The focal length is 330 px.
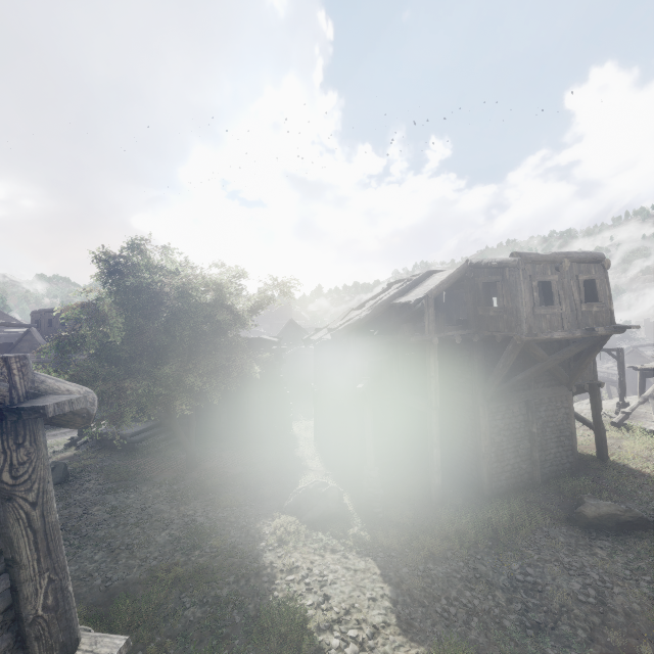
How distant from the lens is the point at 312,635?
283 inches

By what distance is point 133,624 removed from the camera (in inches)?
298

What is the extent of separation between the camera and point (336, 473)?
49.6ft

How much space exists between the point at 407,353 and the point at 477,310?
3.69m

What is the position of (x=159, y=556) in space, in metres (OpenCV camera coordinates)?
(-5.11, 7.01, 9.99)

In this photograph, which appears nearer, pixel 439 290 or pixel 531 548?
pixel 531 548

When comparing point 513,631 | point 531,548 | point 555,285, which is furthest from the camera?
point 555,285

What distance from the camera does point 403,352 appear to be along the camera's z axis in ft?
51.0

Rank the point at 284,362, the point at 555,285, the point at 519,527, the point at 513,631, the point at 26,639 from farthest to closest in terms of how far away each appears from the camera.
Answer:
the point at 284,362 > the point at 555,285 > the point at 519,527 > the point at 513,631 > the point at 26,639

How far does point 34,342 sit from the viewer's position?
100 ft

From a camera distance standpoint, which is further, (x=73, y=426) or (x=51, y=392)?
(x=73, y=426)

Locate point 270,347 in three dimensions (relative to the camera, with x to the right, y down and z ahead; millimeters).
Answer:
(-3566, 1317, 20562)

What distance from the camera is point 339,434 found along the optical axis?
16734 mm

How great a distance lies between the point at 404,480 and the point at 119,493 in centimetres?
1250

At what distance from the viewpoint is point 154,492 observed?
553 inches

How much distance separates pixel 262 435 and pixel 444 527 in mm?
12688

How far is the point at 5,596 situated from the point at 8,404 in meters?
1.91

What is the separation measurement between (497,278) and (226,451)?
669 inches

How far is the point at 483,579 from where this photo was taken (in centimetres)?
926

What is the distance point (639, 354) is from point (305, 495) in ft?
177

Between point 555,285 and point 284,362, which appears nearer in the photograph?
point 555,285

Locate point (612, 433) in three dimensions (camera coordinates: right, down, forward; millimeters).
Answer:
(16664, 6230, 19078)

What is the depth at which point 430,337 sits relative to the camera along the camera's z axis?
1292 centimetres
